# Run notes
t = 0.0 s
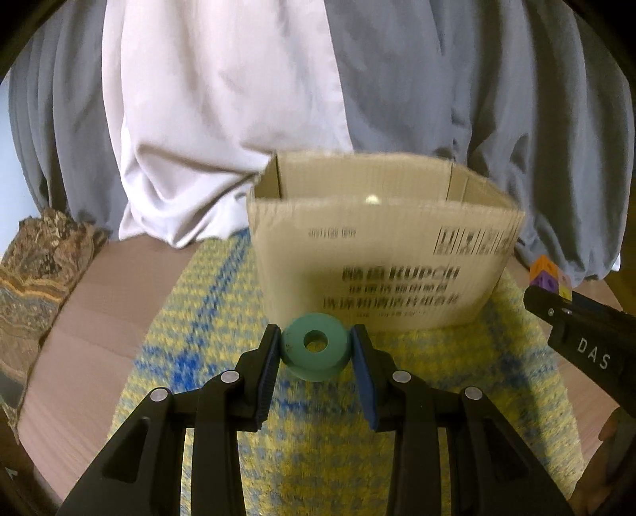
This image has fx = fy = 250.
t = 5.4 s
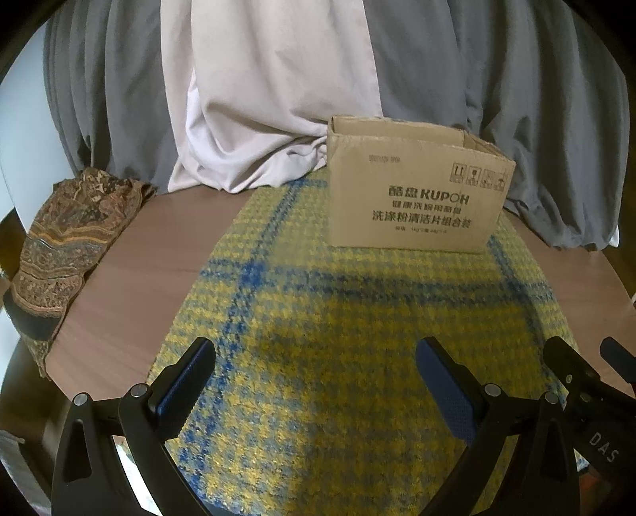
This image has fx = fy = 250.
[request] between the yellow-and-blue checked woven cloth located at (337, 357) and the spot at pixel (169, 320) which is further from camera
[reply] spot at pixel (169, 320)
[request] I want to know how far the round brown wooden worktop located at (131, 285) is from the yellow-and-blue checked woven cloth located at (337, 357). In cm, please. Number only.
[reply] 32.3
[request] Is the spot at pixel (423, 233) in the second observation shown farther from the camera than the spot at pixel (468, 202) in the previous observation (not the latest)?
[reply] yes
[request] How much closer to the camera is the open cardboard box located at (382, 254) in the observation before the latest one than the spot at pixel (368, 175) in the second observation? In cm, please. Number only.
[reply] 7.0
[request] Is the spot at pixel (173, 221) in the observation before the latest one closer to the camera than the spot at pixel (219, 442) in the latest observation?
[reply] no
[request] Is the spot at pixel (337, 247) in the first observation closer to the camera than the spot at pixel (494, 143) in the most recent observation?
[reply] yes
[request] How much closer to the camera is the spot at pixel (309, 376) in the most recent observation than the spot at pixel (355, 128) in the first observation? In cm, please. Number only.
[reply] 19.6
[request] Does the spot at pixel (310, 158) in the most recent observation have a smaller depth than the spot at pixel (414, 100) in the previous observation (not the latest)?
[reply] no
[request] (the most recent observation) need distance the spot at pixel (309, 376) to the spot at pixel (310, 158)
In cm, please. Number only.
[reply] 46.3
